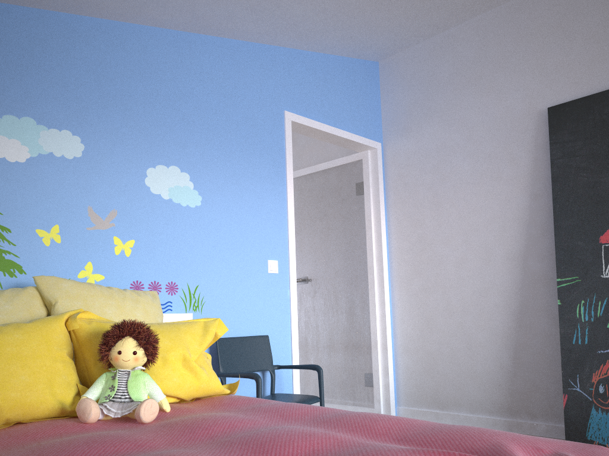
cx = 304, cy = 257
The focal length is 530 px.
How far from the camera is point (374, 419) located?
1.48m

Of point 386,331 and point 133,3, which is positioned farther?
point 386,331

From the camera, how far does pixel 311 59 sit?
3725mm

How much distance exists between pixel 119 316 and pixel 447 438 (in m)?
1.42

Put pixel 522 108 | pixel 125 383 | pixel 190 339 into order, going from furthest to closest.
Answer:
pixel 522 108
pixel 190 339
pixel 125 383

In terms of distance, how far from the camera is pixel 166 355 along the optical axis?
74.4 inches

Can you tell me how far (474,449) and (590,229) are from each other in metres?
2.28

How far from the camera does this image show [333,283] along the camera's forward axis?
14.2ft

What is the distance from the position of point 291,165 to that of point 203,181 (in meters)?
0.71

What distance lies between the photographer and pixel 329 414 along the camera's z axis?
1.62 meters

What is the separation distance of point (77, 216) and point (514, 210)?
2609 millimetres

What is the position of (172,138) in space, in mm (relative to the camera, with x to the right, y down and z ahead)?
(-713, -645, 2852)

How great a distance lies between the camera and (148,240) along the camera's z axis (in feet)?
8.81

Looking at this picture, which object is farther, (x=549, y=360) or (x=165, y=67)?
(x=549, y=360)

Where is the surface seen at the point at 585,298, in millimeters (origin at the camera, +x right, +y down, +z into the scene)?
(1571, 232, 2943)

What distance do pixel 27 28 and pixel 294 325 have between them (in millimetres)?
2103

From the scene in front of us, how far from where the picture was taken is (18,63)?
2.34 metres

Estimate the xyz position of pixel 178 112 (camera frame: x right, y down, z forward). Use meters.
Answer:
(-0.69, -0.80, 2.90)

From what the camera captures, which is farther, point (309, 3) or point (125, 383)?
point (309, 3)

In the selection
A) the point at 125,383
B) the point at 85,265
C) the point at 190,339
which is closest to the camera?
the point at 125,383

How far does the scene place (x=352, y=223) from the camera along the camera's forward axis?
4.24 meters

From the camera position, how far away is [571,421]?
2896 millimetres

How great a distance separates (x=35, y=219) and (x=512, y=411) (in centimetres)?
294
